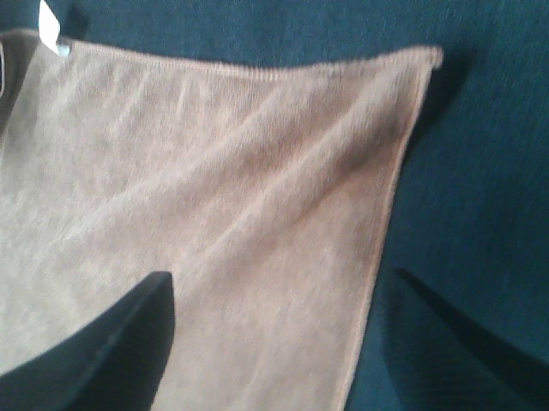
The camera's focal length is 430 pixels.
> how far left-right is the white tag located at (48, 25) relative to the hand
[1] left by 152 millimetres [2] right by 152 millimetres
1
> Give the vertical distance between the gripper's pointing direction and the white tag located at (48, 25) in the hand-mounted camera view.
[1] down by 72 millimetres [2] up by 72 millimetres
2
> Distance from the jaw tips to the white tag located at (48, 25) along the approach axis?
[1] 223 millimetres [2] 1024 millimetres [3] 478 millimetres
1
